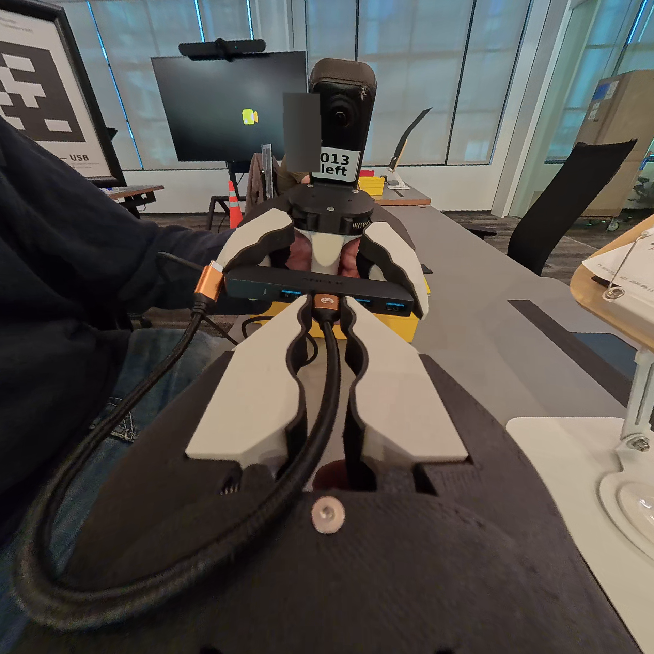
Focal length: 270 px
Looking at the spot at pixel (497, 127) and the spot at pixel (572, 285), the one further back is the spot at pixel (497, 127).
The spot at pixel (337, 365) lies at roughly 10 cm from the camera.
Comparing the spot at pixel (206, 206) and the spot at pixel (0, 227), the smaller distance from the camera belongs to the spot at pixel (0, 227).
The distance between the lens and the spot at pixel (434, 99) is 418 cm.
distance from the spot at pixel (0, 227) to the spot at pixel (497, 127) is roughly 587 cm
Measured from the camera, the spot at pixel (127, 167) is 470 cm away.
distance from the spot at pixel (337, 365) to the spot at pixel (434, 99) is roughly 560 cm
